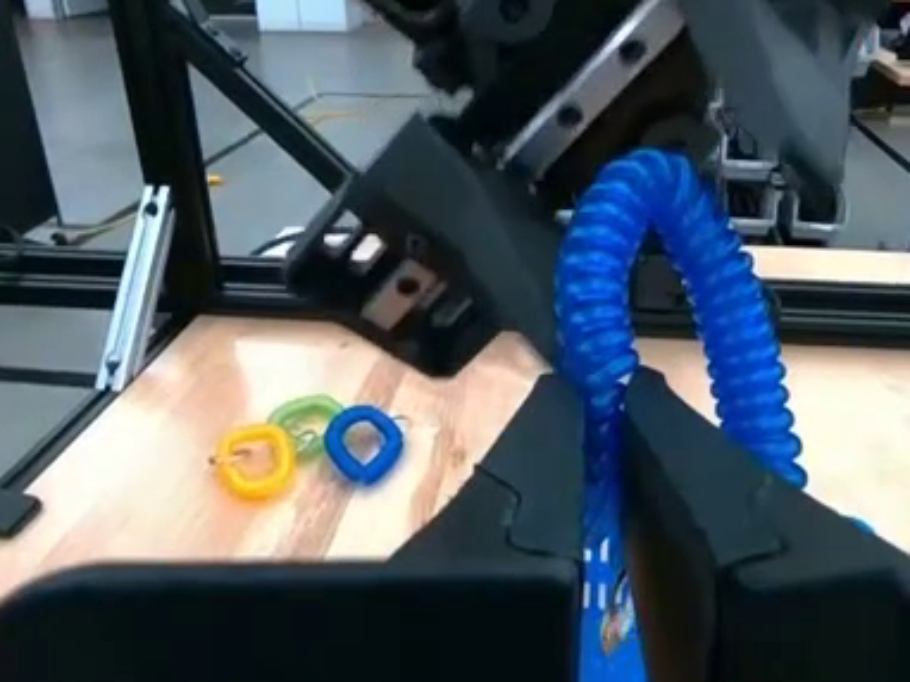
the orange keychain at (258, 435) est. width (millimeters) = 42
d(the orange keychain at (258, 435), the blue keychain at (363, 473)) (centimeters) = 7
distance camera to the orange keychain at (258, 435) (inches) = 18
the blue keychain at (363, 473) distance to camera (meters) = 0.43
